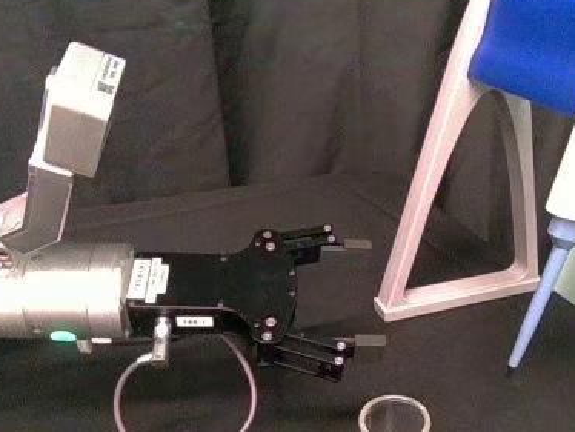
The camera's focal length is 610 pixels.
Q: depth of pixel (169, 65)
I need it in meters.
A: around 0.726 meters
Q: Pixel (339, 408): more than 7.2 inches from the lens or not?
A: yes
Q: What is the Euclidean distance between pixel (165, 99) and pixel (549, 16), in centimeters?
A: around 47.6 centimeters
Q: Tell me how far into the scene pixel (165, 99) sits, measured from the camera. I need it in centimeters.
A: around 74.0 centimeters
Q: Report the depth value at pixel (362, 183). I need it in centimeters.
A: around 81.6 centimeters
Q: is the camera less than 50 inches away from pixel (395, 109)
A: yes
